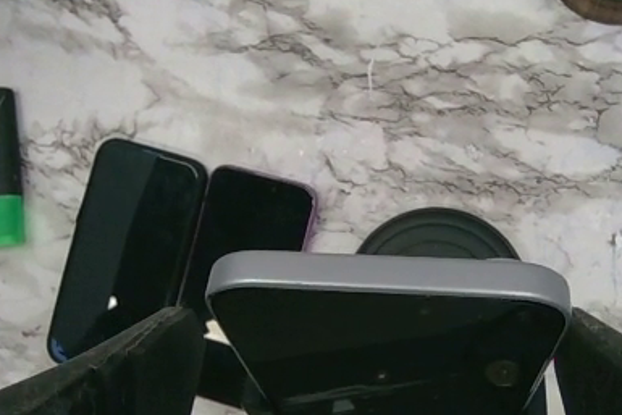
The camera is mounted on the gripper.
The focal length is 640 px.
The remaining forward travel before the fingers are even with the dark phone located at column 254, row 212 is 187 mm.
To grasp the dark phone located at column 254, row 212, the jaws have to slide left.
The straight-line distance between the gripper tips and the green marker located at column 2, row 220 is 360 mm.
